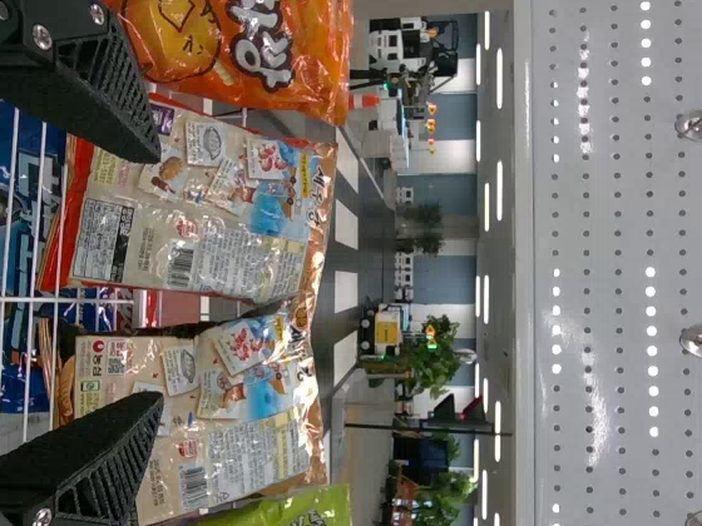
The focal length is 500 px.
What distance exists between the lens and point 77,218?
36.6cm

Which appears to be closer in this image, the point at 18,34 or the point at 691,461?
the point at 18,34

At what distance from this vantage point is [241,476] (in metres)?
0.38

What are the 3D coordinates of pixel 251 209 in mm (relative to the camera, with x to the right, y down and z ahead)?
(-82, -44, 410)

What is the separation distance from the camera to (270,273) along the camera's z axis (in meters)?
0.42

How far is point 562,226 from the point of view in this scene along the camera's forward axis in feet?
1.35

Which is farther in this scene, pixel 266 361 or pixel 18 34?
pixel 266 361

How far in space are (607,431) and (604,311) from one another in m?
0.10

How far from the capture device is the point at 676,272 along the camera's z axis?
0.41 metres

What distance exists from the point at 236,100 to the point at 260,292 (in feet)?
0.56

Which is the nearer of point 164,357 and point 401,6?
point 164,357

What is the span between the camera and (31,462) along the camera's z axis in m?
0.11

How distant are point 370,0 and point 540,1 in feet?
6.62

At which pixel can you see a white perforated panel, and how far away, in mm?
[636,278], 407 mm

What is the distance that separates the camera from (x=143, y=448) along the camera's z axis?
14.3 cm

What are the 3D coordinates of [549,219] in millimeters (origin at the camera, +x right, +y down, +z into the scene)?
(167, -36, 414)

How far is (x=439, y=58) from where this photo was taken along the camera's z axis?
222.8 cm

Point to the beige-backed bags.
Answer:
(204, 209)

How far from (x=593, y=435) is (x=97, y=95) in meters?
0.42
